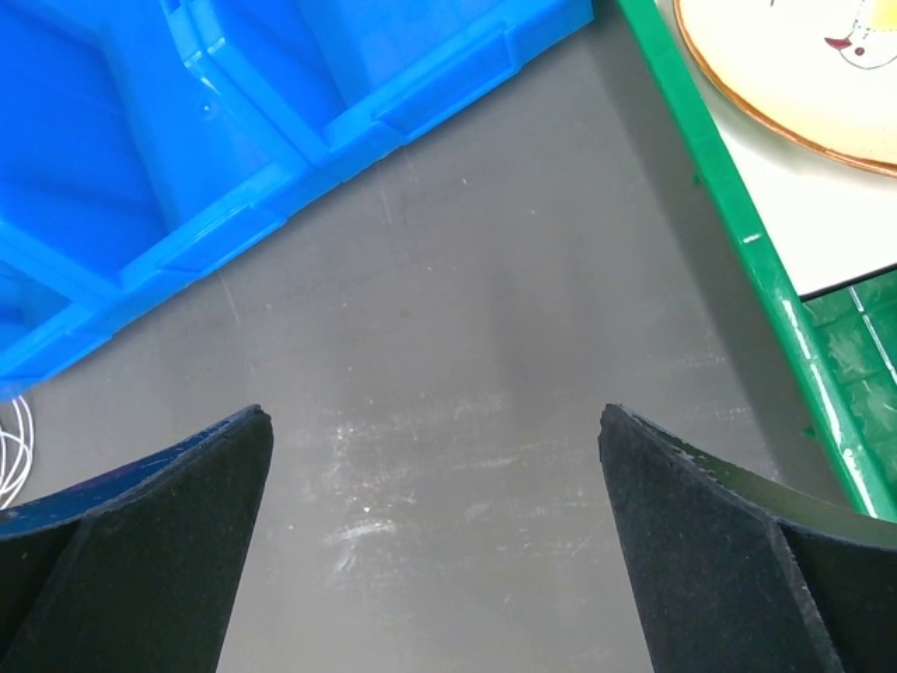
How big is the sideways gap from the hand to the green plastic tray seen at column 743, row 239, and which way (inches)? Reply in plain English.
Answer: The arm's lateral step to align the jaws with the green plastic tray seen at column 743, row 239 is 4.5 in right.
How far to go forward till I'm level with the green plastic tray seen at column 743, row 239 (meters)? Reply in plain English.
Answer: The axial distance from the jaws to the green plastic tray seen at column 743, row 239 is 0.079 m.
